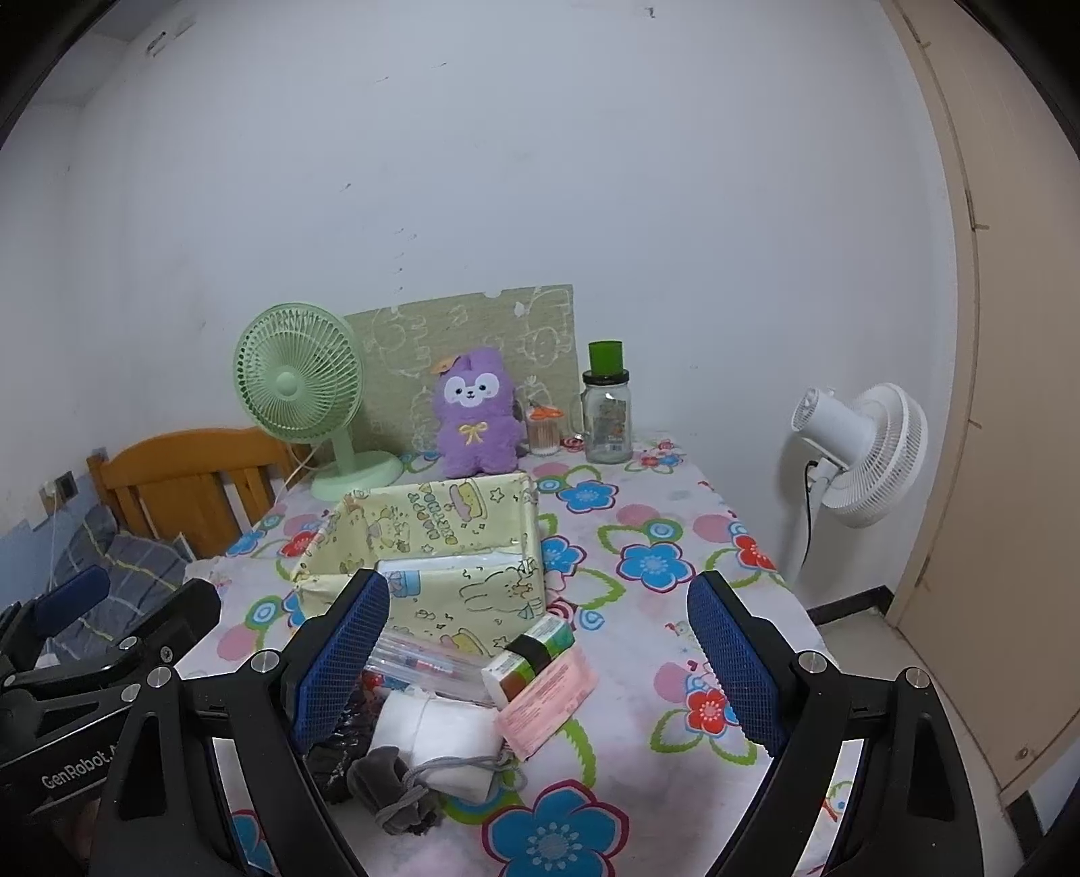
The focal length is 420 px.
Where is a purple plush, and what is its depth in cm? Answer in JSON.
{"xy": [475, 411], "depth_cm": 64.2}
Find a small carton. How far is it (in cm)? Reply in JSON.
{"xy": [529, 657], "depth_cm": 25.8}
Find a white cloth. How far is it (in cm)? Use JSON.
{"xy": [439, 735], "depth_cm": 22.4}
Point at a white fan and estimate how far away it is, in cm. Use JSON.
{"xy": [863, 451], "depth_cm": 58.0}
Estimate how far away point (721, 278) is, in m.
0.67
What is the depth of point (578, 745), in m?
0.23
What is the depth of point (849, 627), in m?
1.00
